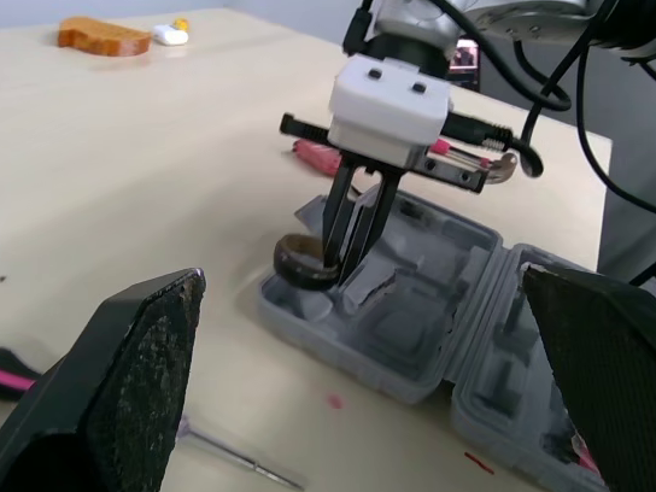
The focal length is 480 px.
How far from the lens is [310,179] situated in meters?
0.426

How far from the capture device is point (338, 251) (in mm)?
279

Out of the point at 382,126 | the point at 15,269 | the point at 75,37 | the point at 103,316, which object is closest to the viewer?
the point at 103,316

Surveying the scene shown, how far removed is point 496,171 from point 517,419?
0.316 metres

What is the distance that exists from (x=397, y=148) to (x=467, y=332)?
0.122m

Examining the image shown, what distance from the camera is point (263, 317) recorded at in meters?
0.269

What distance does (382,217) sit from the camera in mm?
276

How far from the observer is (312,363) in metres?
0.260

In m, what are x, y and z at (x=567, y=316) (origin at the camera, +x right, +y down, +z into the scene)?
(0.044, 0.013, 0.087)

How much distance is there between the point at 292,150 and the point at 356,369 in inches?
10.66

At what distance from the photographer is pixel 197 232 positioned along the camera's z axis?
329mm

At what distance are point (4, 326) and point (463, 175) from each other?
257 mm

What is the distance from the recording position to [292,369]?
0.831 feet

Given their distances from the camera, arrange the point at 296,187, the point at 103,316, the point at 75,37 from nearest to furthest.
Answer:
1. the point at 103,316
2. the point at 296,187
3. the point at 75,37

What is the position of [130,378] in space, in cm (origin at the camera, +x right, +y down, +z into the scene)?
(-2.7, 1.8, 6.6)

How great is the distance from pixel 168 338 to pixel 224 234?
0.257 m

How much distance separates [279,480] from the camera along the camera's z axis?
0.204m

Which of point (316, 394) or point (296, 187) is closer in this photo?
point (316, 394)

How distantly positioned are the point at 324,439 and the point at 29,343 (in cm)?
15.2

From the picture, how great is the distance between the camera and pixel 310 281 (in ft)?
0.890

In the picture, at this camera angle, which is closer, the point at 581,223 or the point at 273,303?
the point at 273,303

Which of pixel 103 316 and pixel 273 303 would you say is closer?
pixel 103 316

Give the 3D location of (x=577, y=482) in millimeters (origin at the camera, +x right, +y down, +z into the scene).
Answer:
(114, 109, 220)
